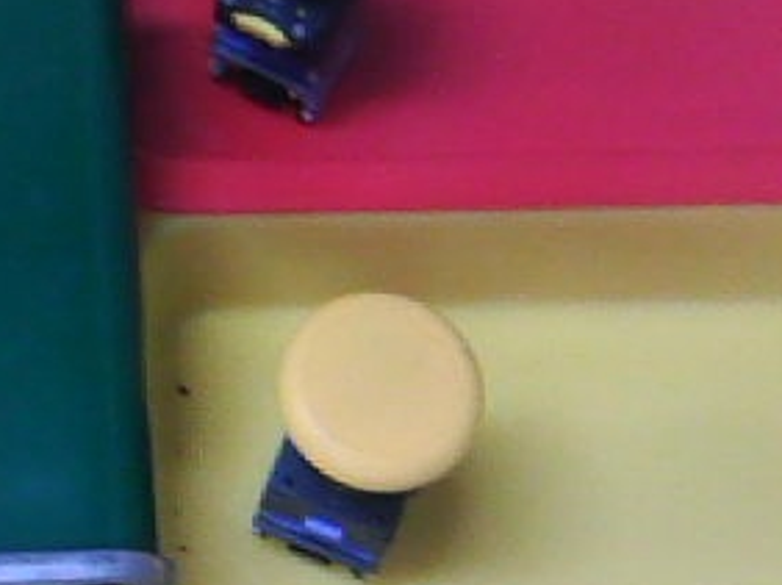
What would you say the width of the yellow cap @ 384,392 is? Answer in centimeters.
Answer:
3.6 cm
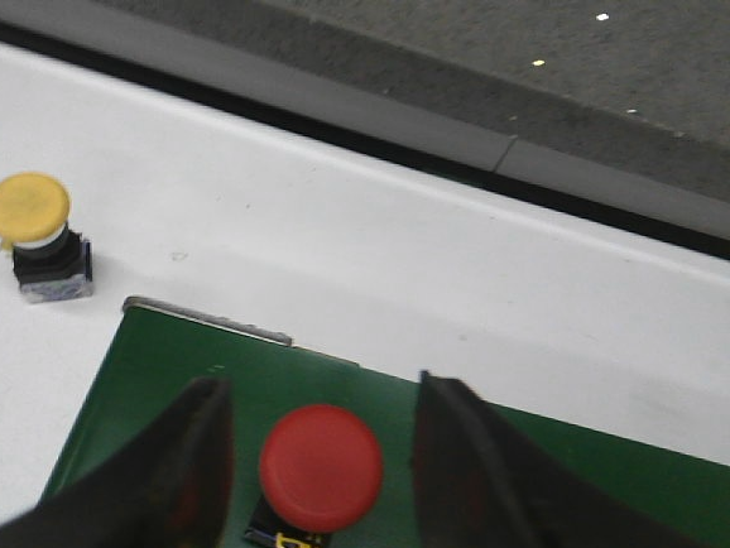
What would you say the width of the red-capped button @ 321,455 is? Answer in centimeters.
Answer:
4.5 cm
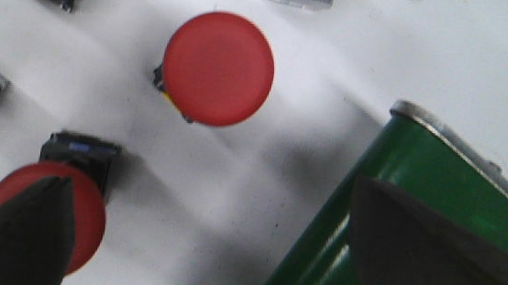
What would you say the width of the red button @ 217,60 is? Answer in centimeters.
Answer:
3.7 cm
